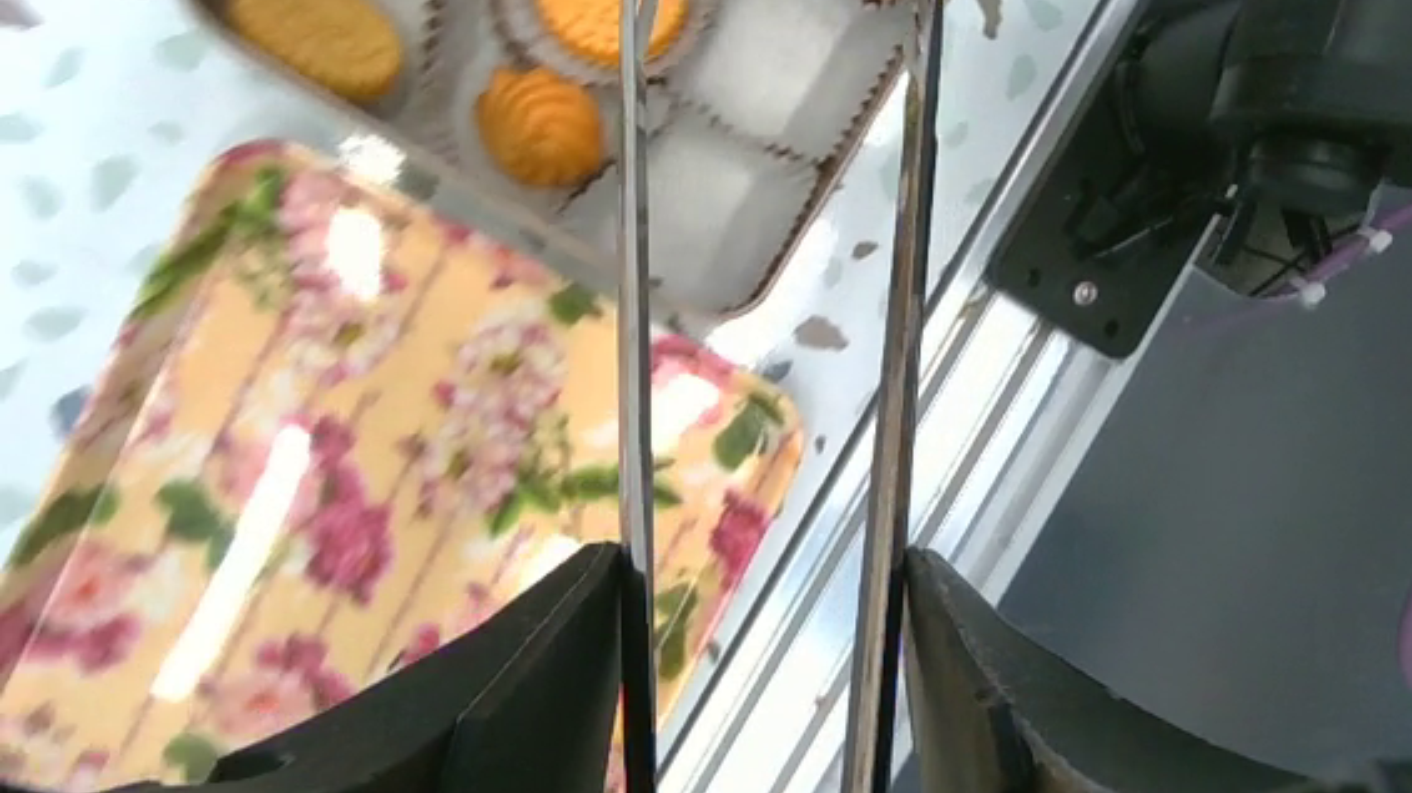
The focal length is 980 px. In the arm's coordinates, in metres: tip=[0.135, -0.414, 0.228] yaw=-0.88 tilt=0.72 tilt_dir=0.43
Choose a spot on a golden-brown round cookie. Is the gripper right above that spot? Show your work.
Golden-brown round cookie: pixel (290, 8)
Where the gripper would land: (652, 383)
Offset right in the picture: about -0.104 m
Offset up in the picture: about 0.114 m
Picture right, in the arm's axes = (cos(yaw), sin(yaw)) = (cos(-0.88), sin(-0.88)) = (0.637, -0.771)
Picture up, in the arm's axes = (-sin(yaw), cos(yaw)) = (0.771, 0.637)
Move = offset right * picture right + offset up * picture up = -0.104 * (0.637, -0.771) + 0.114 * (0.771, 0.637) = (0.022, 0.153) m
New position = tip + move = (0.135, -0.414) + (0.022, 0.153) = (0.157, -0.261) m
Distance to move = sqrt(0.022^2 + 0.153^2) = 0.155 m
Lined up (within 0.02 m)? 0.155 >= 0.02, so no
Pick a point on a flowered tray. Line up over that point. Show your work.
Flowered tray: pixel (345, 437)
Where the gripper would land: (652, 383)
Offset right in the picture: about -0.103 m
Offset up in the picture: about -0.016 m
Picture right, in the arm's axes = (cos(yaw), sin(yaw)) = (cos(-0.88), sin(-0.88)) = (0.637, -0.771)
Picture up, in the arm's axes = (-sin(yaw), cos(yaw)) = (0.771, 0.637)
Move = offset right * picture right + offset up * picture up = -0.103 * (0.637, -0.771) + (-0.016) * (0.771, 0.637) = (-0.078, 0.069) m
New position = tip + move = (0.135, -0.414) + (-0.078, 0.069) = (0.057, -0.345) m
Distance to move = sqrt((-0.078)^2 + 0.069^2) = 0.104 m
Lined up before moving (within 0.02 m)? 0.104 >= 0.02, so no
